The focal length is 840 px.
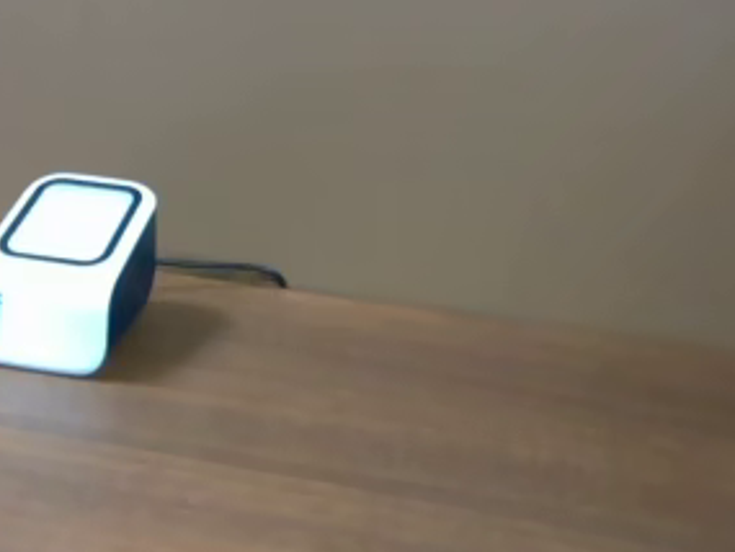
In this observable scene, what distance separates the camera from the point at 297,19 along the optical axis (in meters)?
0.56

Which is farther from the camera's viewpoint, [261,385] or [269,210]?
[269,210]

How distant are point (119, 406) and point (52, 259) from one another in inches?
3.89

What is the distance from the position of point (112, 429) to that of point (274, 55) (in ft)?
0.90

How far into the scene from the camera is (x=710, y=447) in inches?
19.32

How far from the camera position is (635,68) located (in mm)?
547

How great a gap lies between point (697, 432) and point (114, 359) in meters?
0.36

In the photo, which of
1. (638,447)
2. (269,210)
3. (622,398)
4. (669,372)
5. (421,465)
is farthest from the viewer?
(269,210)

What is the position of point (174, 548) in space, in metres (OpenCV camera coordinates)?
(-0.087, 0.122, 0.368)

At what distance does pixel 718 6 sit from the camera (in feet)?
1.73

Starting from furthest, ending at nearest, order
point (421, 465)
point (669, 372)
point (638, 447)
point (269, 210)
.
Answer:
1. point (269, 210)
2. point (669, 372)
3. point (638, 447)
4. point (421, 465)

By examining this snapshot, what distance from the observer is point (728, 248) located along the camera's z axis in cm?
58.4

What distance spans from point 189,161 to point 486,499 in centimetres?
33.2

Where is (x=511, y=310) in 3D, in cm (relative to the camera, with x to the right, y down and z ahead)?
(10.7, 2.6, 62.5)

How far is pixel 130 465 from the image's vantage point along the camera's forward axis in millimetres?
421

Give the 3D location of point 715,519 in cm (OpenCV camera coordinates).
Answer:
(17.9, 12.6, 42.8)

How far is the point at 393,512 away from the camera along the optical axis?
40.9 cm

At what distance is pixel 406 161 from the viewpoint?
591 millimetres

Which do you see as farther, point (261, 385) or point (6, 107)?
point (6, 107)

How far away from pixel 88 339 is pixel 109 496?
0.388ft

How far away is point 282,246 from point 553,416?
0.790 feet

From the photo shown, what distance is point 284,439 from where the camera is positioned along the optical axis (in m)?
0.46

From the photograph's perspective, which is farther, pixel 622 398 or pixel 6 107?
pixel 6 107
